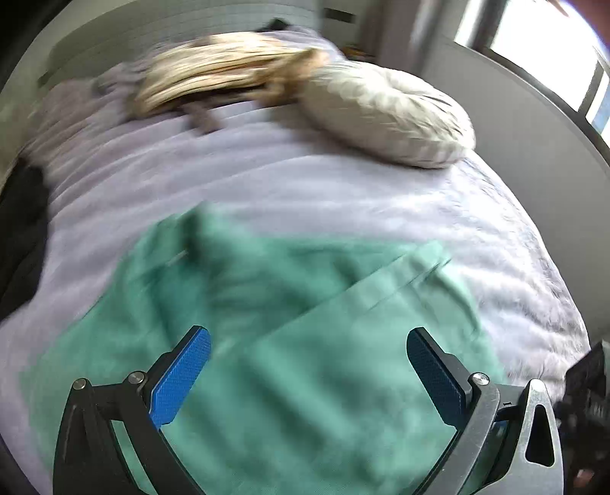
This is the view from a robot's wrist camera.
<question>So which is further, the spot at pixel (311, 358) or the spot at pixel (334, 238)?</question>
<answer>the spot at pixel (334, 238)</answer>
<question>Estimate the real-world distance between the spot at pixel (196, 399) and the spot at pixel (334, 238).</question>
<answer>191 millimeters</answer>
<question>What is the distance between the spot at pixel (311, 358) and the spot at pixel (331, 353), measured point to point?</question>
<answer>17 millimeters</answer>
<question>So which is further, the spot at pixel (354, 320) or the spot at pixel (196, 399)?</question>
<answer>the spot at pixel (354, 320)</answer>
